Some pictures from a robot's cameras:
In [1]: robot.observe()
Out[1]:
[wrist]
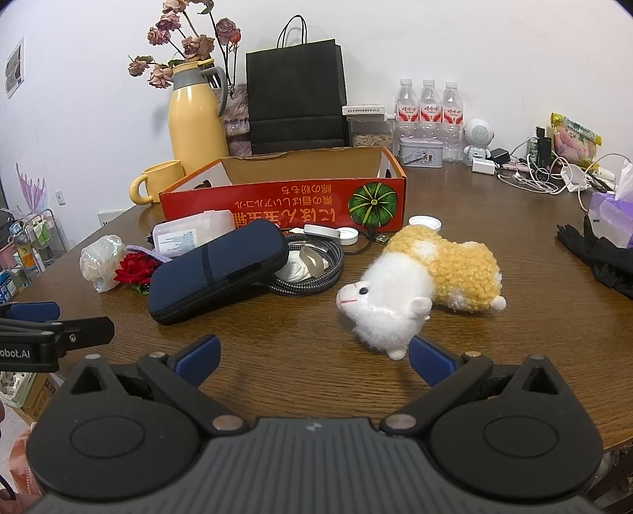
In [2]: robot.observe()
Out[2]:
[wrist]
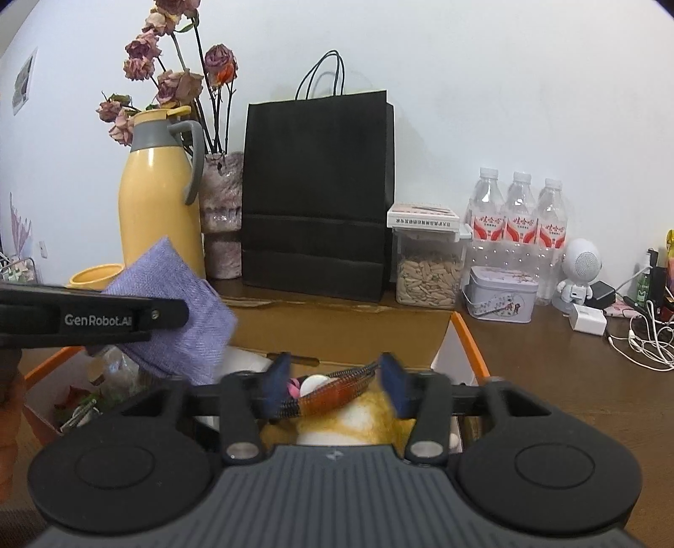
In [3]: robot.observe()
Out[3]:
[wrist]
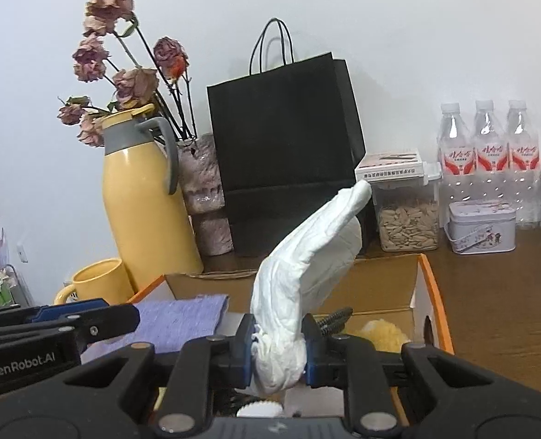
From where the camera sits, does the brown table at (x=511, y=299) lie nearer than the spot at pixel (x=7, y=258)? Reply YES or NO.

YES

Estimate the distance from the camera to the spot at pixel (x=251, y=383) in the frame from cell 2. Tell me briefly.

8.9 cm.

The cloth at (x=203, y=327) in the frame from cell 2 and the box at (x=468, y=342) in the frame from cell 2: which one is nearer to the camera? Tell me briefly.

The cloth is closest.

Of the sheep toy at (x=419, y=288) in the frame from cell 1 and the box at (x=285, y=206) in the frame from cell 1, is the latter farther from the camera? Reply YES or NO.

YES

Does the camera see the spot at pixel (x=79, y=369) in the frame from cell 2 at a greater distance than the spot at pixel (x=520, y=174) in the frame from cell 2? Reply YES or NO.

NO

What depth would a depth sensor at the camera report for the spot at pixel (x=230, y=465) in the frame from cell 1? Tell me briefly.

Close to 4.2 cm.

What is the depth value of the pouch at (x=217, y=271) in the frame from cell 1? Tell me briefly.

Close to 24.2 cm.

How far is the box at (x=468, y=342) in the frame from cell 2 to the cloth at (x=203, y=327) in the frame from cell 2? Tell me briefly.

About 19.7 cm.

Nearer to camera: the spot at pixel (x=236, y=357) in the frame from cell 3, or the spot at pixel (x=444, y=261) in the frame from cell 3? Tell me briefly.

the spot at pixel (x=236, y=357) in the frame from cell 3

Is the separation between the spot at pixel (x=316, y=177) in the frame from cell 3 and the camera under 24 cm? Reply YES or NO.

NO

